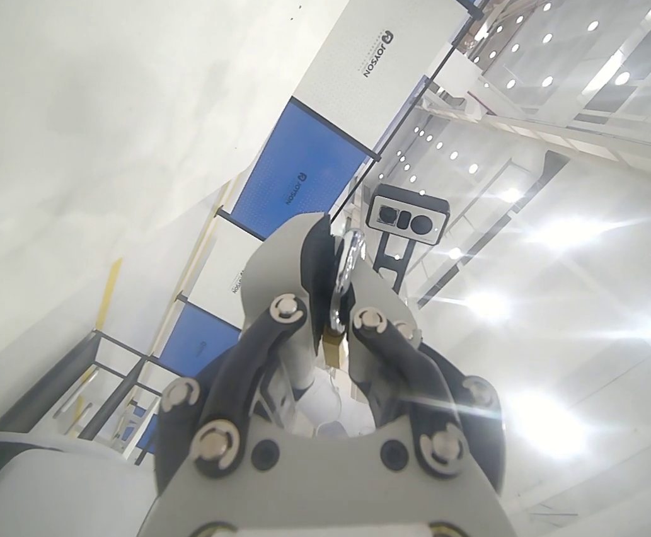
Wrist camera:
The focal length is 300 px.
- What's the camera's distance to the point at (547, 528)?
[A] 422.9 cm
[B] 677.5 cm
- A
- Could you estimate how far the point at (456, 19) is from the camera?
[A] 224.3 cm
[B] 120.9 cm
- A
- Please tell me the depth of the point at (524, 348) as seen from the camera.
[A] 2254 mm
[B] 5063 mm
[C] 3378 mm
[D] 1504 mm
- B
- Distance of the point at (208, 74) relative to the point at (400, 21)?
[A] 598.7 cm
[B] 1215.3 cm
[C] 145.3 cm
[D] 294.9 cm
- D
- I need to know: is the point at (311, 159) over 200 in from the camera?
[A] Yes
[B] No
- B
